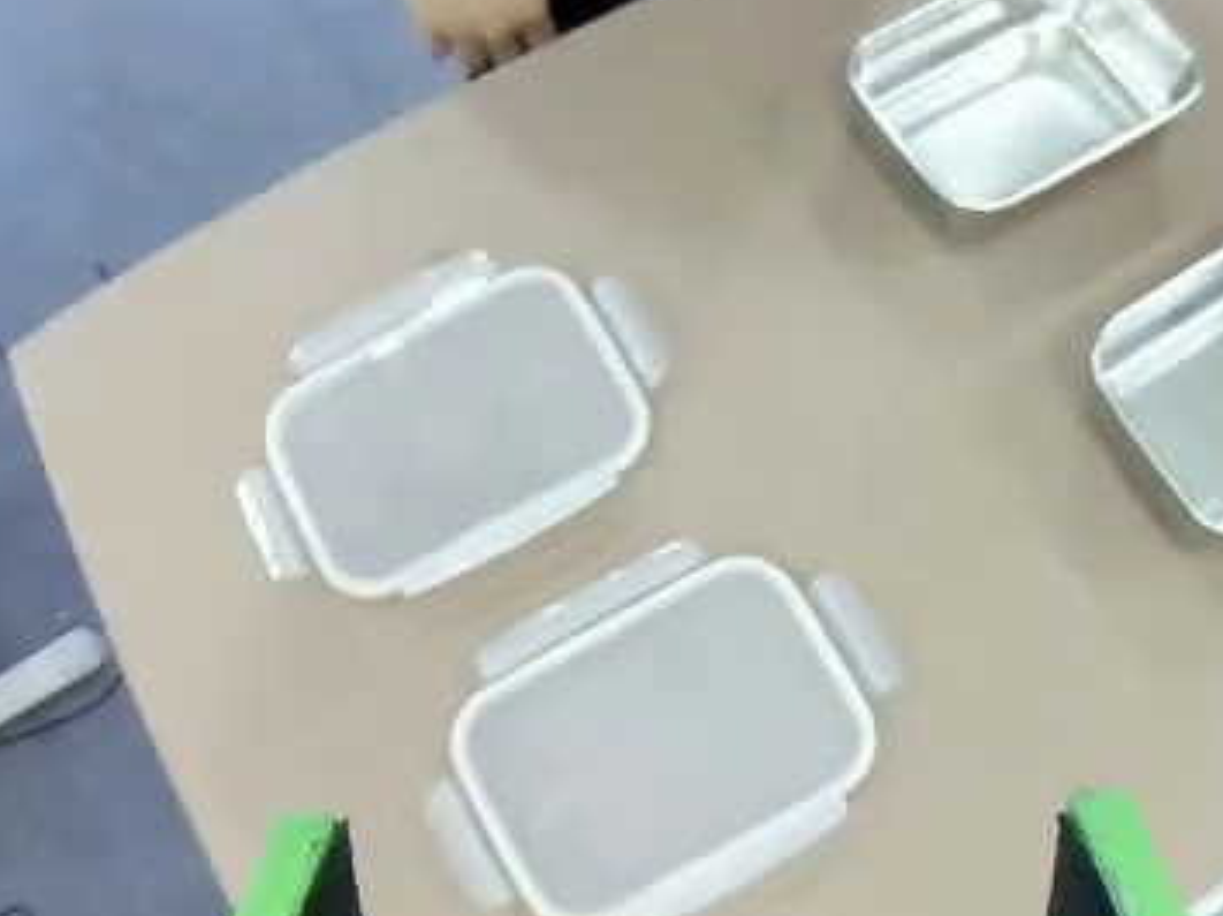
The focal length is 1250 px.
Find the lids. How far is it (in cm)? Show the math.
Position in the image: (661, 727)
Edge pixels: (449, 855), (873, 623)
Apparent span = √((873 − 449)² + (855 − 623)²) = 483 px
Real span ≈ 23.6 cm
Distance from the camera = focal length × real span / apparent span = 1250 × 23.6 / 483 = 61.1 cm
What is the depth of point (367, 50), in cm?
178.4
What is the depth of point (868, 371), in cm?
65.2
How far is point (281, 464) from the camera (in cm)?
63.3
